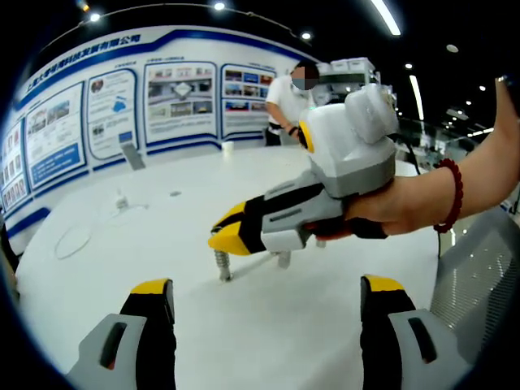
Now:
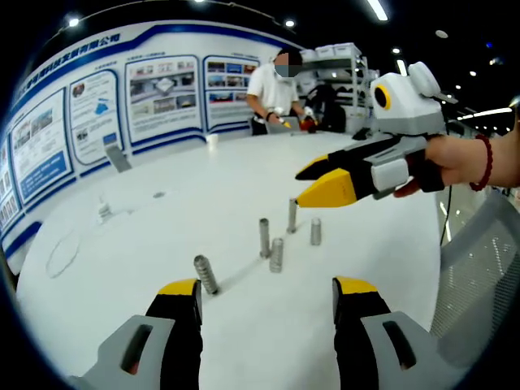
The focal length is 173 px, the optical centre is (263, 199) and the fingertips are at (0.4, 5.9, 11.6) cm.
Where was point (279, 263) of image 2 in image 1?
[287, 259]
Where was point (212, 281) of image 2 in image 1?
[227, 267]
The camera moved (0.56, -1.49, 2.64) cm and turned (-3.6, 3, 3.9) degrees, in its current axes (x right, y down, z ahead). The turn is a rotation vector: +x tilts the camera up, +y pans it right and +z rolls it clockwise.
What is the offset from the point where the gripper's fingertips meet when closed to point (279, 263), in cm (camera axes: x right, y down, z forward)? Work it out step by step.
Match in image 1: (287, 259)
Lens distortion: small
Without the rotation = (287, 259) rotated by (3.6, -3, -3.9) degrees = (281, 245)
Shift in y = 245 - 263 = -18 px
Pixels from centre = 245 - 199 = 46 px
Depth = (focal length * move down - pixels from centre * move ahead) / shift = (173 * (-1.49) - 46 * 2.64) / (-18) = (-257.77 - 121.44) / (-18) = -379.21 / (-18) = 21.1 cm
Right of the camera ~ 2.0 cm
Down from the camera ~ 8.3 cm
Offset = (right, down, depth) - fingertips = (2.0, 8.3, 21.1) - (0.4, 5.9, 11.6) = (1.6, 2.4, 9.5) cm
Between the fingers? no
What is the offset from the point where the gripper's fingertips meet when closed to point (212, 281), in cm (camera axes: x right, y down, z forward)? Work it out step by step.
Match in image 1: (227, 267)
Lens distortion: too large to triangulate
Depth by eye ~ 16.5 cm
Right of the camera ~ -5.5 cm
Down from the camera ~ 8.9 cm
Offset = (right, down, depth) - fingertips = (-5.5, 8.9, 16.5) - (0.4, 5.9, 11.6) = (-5.9, 3.0, 4.9) cm
Between the fingers? no
